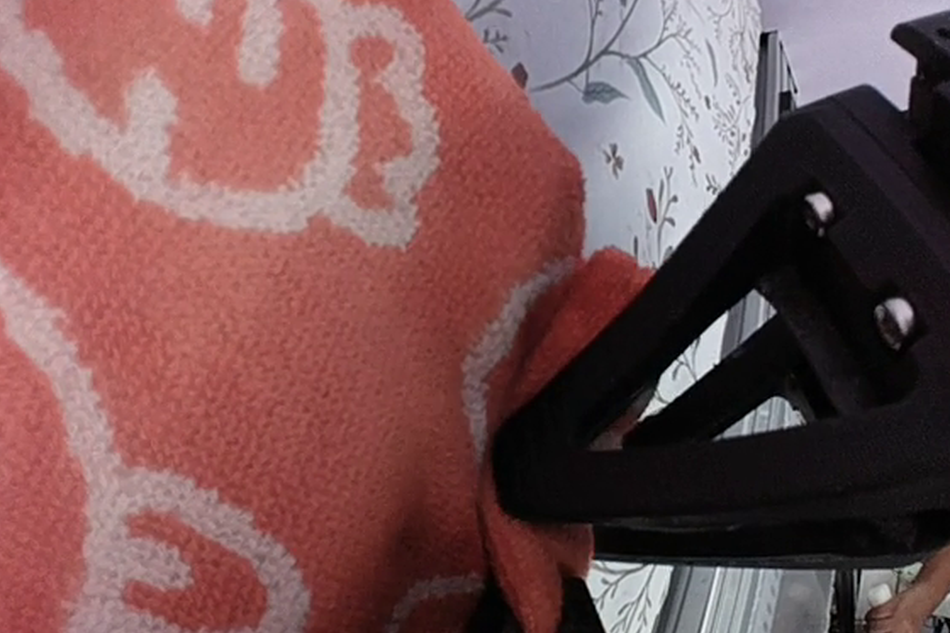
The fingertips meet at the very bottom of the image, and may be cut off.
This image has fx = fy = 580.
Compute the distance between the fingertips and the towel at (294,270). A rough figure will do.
7 centimetres
